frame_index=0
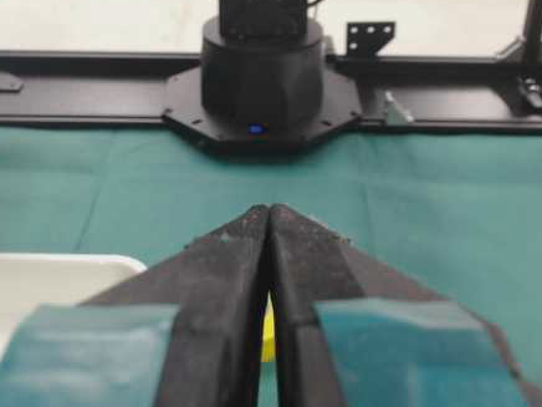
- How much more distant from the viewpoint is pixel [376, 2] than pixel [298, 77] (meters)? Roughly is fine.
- 2.79 metres
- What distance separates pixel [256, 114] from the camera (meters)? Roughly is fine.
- 0.77 metres
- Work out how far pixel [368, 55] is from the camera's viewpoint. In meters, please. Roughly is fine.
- 0.97 metres
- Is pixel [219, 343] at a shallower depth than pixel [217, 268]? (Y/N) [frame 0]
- Y
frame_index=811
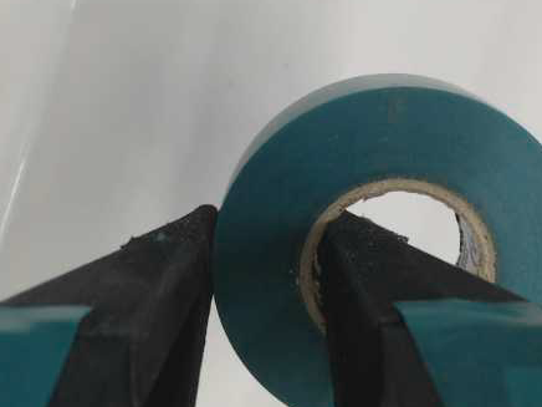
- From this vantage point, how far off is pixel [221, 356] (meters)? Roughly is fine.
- 0.24 metres
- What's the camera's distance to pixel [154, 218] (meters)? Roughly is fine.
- 0.24 metres
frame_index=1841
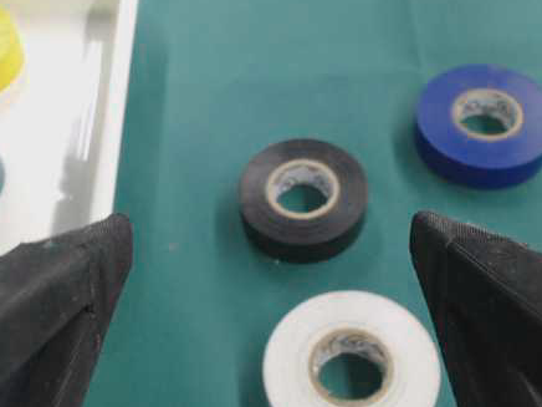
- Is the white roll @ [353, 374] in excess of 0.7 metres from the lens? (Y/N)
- N
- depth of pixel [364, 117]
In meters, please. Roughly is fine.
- 0.46 metres
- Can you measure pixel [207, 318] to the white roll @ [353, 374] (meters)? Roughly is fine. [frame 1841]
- 0.08 metres
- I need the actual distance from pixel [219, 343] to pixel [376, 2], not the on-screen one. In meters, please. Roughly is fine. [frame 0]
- 3.62 metres
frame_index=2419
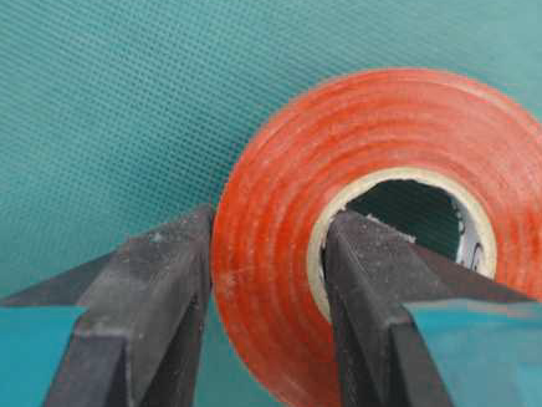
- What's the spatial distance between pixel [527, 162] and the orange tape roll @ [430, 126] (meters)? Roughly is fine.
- 0.02 metres
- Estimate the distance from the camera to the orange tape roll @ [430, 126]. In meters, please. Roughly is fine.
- 0.14 metres
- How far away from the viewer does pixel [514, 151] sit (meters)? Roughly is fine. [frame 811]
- 0.12 metres
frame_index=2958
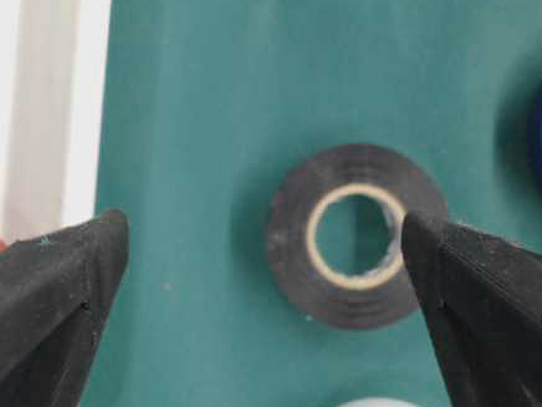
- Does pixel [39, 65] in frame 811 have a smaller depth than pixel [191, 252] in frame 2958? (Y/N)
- Y
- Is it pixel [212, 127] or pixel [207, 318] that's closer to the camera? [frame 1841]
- pixel [207, 318]
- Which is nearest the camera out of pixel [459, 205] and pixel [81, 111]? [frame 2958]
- pixel [81, 111]
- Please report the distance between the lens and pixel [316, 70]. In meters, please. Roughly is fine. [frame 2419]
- 0.17 metres
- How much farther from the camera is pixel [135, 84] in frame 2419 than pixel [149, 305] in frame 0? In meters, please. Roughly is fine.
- 0.07 metres
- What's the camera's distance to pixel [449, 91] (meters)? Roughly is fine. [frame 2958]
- 0.31 metres
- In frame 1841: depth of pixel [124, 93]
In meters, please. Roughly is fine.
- 0.43 metres
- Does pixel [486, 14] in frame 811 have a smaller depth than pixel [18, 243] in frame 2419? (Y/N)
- N
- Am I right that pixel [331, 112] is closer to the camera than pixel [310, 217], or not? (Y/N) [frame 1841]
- N
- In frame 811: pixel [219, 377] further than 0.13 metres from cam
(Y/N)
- Y
